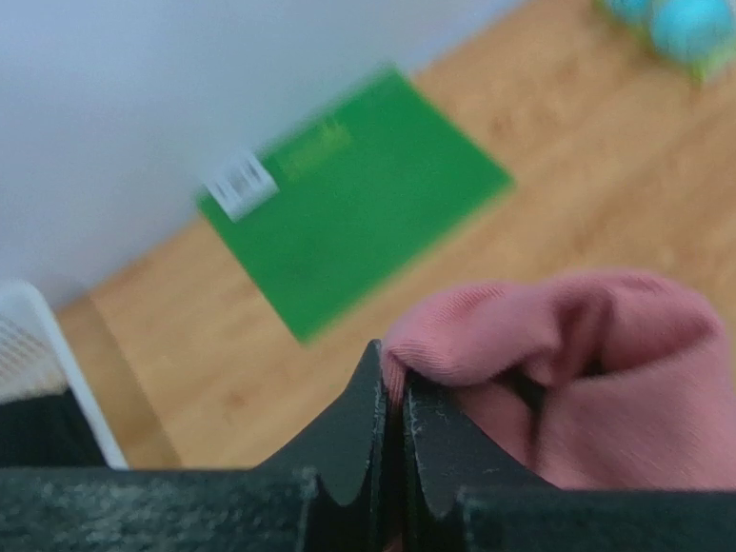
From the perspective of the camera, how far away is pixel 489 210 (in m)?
0.685

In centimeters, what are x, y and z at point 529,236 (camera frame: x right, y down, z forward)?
(17.6, -4.3, 66.3)

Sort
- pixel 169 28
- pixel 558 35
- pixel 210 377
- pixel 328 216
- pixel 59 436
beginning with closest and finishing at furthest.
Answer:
pixel 59 436 → pixel 169 28 → pixel 210 377 → pixel 328 216 → pixel 558 35

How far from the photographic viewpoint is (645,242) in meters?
0.637

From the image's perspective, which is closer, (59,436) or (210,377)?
(59,436)

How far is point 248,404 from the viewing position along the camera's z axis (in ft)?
2.109

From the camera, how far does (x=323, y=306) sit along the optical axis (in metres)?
0.672

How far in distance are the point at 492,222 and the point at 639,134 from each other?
20.1cm

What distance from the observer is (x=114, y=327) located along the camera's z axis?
0.709 meters

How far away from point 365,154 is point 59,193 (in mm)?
337

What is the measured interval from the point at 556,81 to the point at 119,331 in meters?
0.591

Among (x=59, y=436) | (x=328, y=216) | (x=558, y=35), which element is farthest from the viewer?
(x=558, y=35)

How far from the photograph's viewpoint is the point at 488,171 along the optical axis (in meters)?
0.705

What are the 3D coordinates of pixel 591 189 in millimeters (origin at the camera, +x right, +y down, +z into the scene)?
(248, -95, 673)

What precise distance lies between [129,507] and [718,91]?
817mm

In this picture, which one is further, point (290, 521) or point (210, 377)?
point (210, 377)

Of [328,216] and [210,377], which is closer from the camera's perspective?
[210,377]

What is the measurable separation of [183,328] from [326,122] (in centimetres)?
30.4

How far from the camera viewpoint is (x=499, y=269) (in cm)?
65.3

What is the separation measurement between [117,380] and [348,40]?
0.478 meters

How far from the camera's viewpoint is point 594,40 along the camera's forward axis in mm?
757

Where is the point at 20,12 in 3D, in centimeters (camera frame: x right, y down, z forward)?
(-28.6, -21.7, 51.9)

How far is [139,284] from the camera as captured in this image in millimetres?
727
